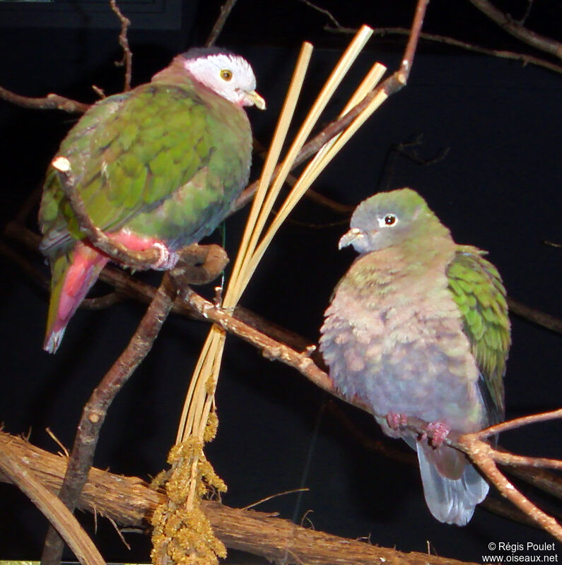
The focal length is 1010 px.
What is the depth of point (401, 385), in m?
0.511
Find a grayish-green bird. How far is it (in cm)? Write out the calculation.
Location: (421, 338)
Edges: (387, 194), (464, 522)
Size in pixels = √((464 - 387)² + (522 - 194)²) = 337 px
True size ≈ 17.5 cm
Distance = focal length · true size / size in pixels = 1010 · 17.5 / 337 = 52.4 cm
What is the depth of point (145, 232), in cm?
52.5
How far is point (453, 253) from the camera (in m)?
0.551
